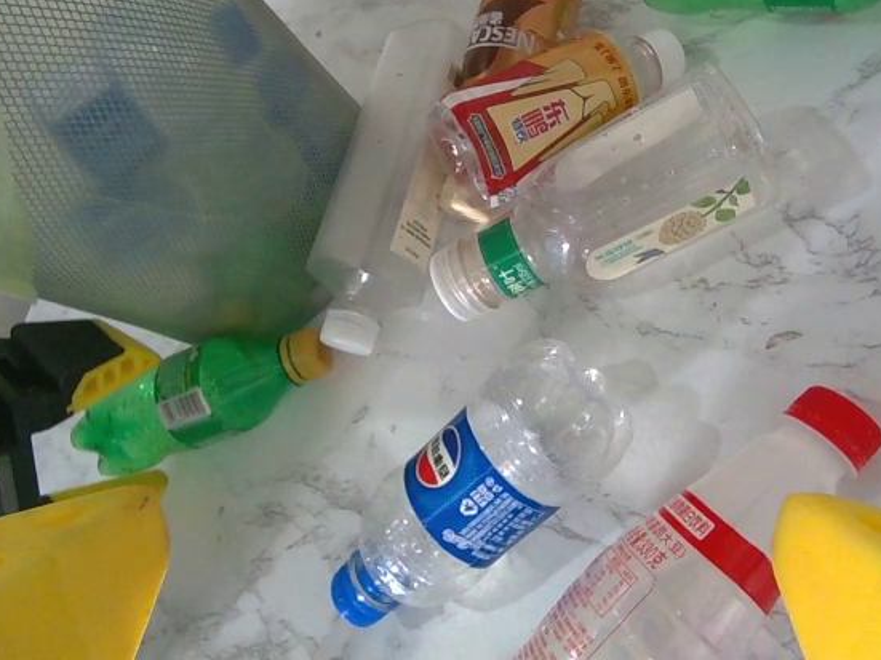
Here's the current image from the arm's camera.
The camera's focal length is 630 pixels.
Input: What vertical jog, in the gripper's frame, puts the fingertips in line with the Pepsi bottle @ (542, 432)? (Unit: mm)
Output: Down by 81 mm.
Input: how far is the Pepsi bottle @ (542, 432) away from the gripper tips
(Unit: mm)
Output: Approximately 152 mm.
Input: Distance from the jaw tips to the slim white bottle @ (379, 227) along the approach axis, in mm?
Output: Approximately 257 mm.
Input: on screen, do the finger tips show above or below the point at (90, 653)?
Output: Above.
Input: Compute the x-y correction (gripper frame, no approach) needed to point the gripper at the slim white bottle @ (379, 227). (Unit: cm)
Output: Left by 5.1 cm / down by 4.6 cm.
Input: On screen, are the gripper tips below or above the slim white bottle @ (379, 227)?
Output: Below.
